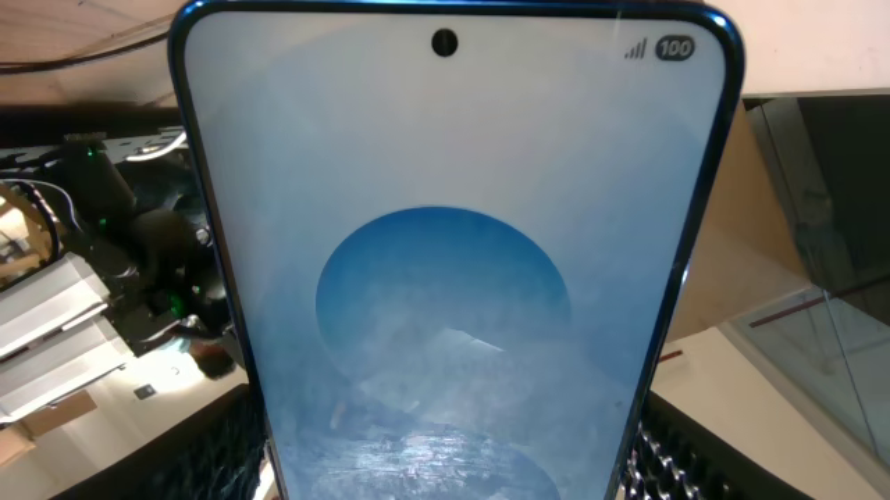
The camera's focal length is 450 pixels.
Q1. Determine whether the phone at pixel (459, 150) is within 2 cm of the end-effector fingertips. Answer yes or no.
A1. no

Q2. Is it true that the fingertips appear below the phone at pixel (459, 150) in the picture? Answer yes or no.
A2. yes

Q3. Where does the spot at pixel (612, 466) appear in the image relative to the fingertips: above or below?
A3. below

